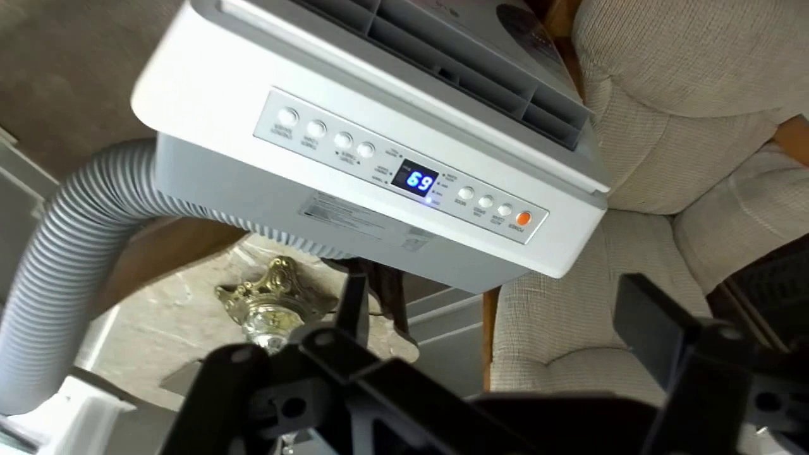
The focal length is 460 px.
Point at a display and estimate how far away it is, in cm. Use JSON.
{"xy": [414, 179], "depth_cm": 45.4}
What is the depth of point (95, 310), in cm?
92.3
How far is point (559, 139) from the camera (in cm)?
51.4
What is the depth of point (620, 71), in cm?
78.2
